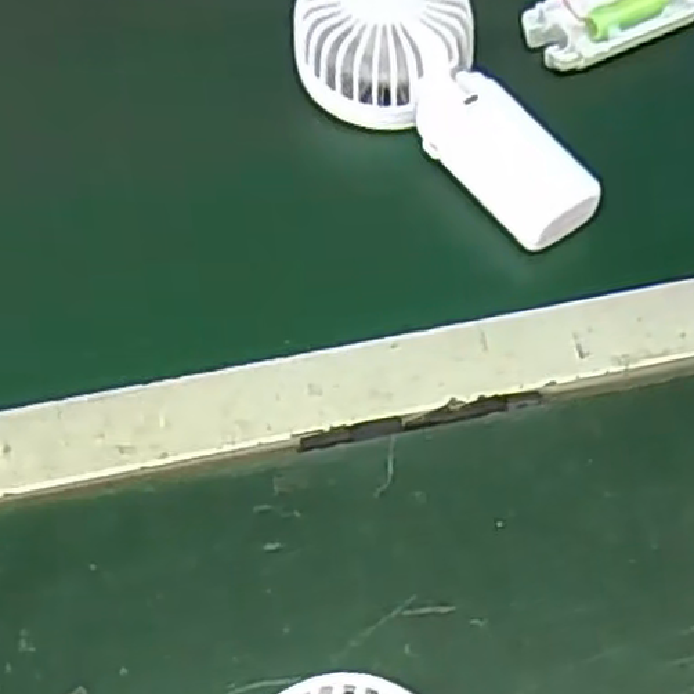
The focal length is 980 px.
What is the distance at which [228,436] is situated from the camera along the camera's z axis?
16.50 inches

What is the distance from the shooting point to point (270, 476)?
41.2 cm

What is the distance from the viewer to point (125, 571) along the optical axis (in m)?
0.391

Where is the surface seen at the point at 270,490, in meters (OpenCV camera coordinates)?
(-0.031, 0.061, 0.409)

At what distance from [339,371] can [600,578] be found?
0.143 meters

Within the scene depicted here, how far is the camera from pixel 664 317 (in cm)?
43.5

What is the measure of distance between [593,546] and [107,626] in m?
0.193

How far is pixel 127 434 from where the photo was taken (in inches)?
16.52

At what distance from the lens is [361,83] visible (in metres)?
0.507

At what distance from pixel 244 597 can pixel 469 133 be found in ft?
0.805

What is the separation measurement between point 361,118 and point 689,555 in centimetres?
26.5

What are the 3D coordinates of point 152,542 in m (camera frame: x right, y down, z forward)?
(-0.077, 0.080, 0.398)

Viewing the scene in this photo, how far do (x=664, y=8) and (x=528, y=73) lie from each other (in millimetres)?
86

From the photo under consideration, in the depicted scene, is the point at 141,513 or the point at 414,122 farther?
the point at 414,122

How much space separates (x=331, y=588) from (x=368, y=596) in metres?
0.015

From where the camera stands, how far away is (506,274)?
1.581 feet

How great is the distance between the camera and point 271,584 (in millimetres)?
385

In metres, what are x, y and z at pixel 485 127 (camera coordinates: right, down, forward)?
(0.068, -0.100, 0.487)

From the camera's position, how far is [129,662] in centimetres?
36.8
